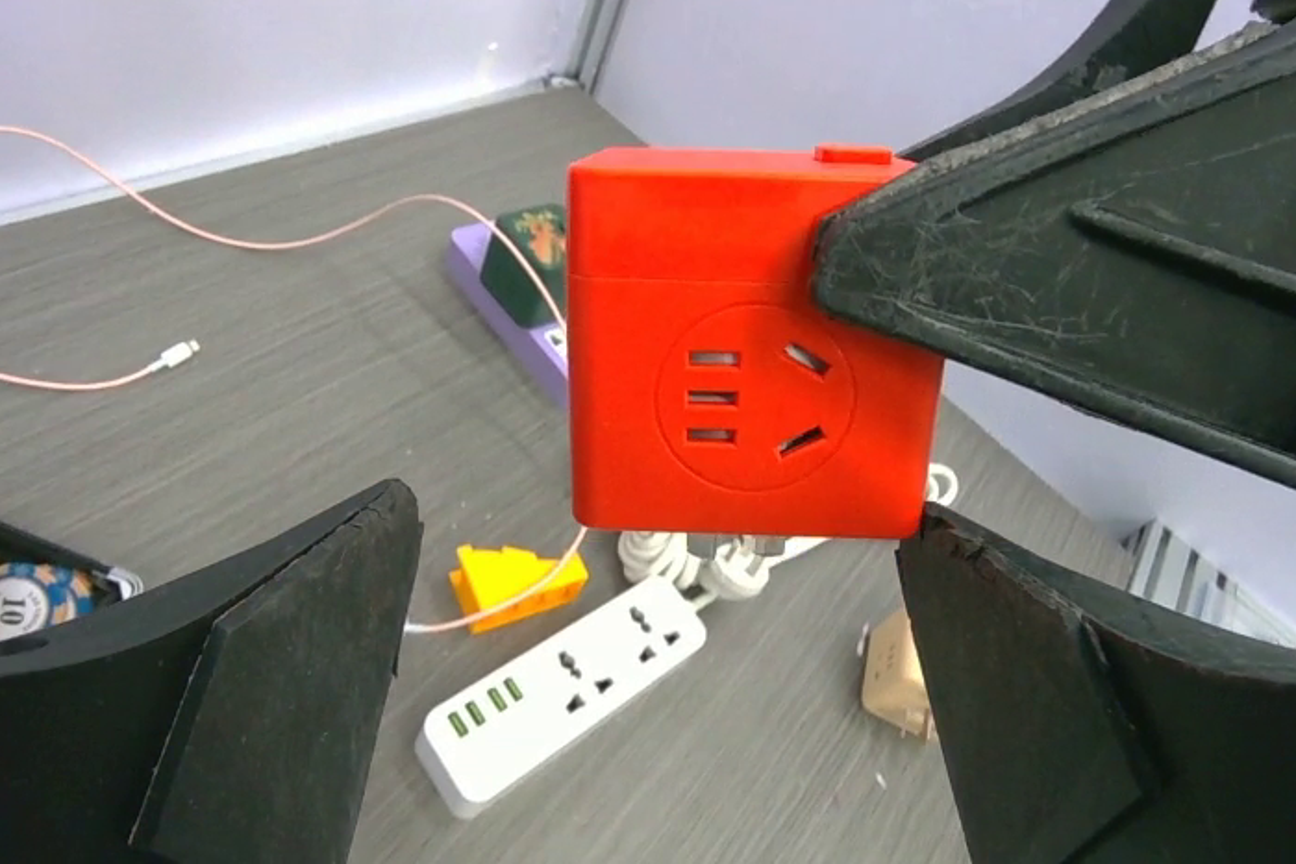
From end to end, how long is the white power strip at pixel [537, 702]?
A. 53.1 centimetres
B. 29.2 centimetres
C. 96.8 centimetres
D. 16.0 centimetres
D.
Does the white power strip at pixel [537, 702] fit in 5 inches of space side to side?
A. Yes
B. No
A.
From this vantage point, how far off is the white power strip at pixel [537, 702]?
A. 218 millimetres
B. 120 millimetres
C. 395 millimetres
C.
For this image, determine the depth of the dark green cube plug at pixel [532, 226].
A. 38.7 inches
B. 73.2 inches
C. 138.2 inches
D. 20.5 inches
D.
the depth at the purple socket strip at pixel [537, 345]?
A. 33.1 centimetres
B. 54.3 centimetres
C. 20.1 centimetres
B.
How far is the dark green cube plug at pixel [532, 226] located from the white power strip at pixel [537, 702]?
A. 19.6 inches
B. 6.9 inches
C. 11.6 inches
C.
